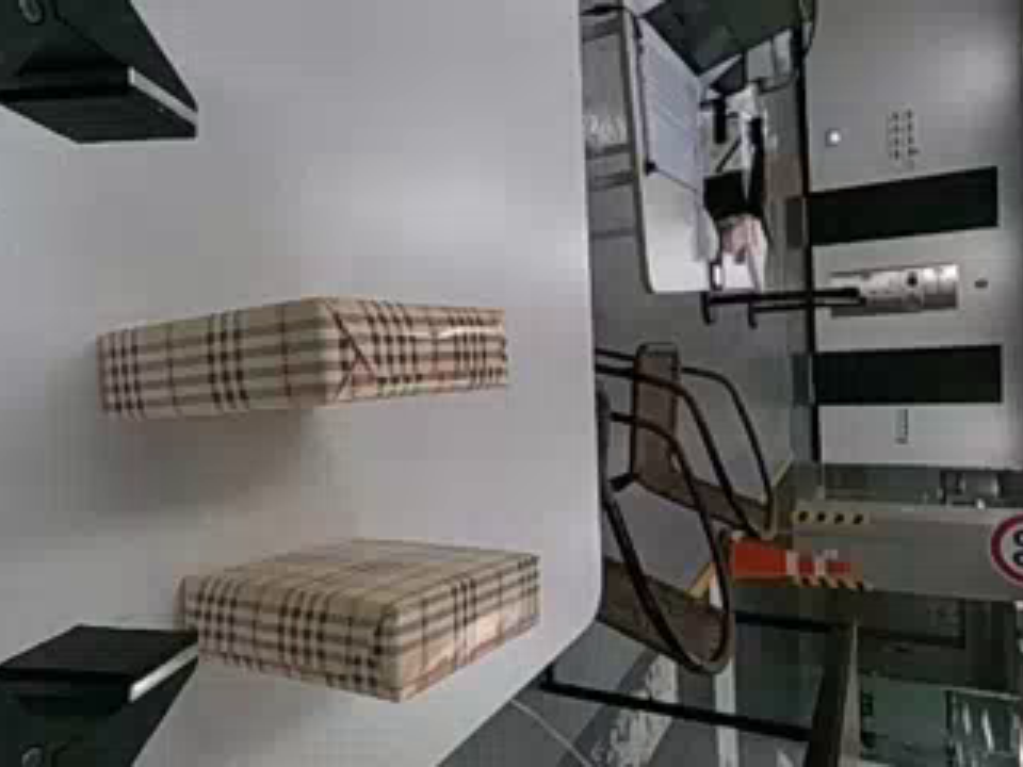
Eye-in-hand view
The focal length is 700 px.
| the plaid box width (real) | 3.0 centimetres |
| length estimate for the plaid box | 14.3 centimetres |
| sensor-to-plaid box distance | 19.2 centimetres |
